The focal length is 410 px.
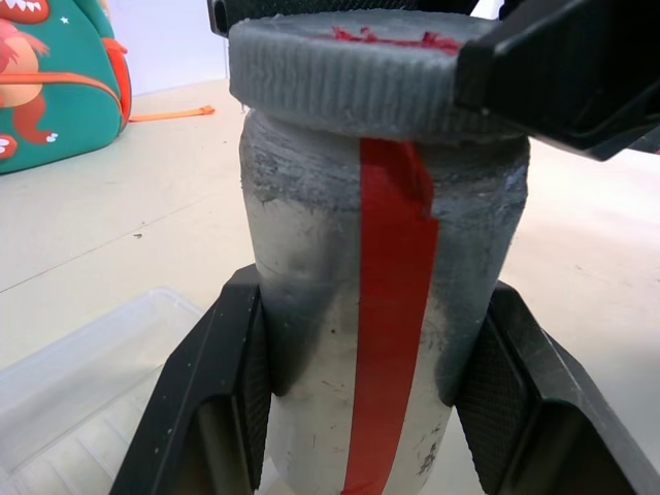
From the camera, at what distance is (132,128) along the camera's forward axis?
1.789ft

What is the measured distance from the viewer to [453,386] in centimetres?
7.5

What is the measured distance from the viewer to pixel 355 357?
64 mm

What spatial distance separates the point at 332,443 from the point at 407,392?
0.063 feet

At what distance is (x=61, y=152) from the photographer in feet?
1.46

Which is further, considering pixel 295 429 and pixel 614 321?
pixel 614 321

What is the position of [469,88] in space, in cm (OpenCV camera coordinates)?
(1.7, -1.9, 4.9)

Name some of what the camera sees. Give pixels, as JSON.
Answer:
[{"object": "box", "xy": [73, 382]}]

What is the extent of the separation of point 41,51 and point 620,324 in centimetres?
57.7

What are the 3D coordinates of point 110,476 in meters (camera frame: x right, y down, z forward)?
(-0.091, 0.095, 0.167)

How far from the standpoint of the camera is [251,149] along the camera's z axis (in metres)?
0.06

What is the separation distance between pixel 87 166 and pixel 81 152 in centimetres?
4.0

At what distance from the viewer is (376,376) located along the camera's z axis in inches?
2.60

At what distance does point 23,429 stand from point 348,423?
0.18 m

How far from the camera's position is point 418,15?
72mm

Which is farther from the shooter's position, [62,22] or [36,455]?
[62,22]

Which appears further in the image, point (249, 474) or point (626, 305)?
point (626, 305)

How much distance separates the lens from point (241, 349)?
0.06 meters
